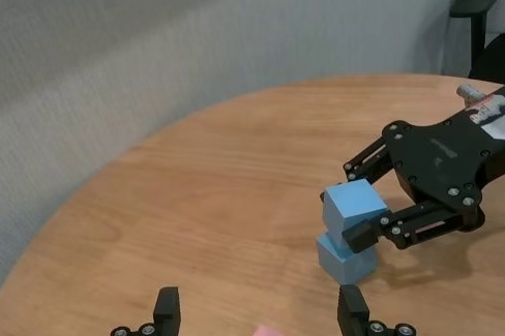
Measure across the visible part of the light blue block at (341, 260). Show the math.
True span: about 4.3 cm
Endpoints: (317, 253), (374, 270)
Span in the image = sqrt((374 - 317)^2 + (270 - 253)^2) = 59 px
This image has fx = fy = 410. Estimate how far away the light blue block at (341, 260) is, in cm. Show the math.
Depth = focal length * true span / span in the image = 410 * 4.3 / 59 = 29.9 cm
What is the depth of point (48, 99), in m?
0.437
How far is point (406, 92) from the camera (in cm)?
47.7
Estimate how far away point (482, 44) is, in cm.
114.1
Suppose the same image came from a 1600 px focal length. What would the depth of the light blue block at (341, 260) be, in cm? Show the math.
Depth = focal length * true span / span in the image = 1600 * 4.3 / 59 = 116.6 cm
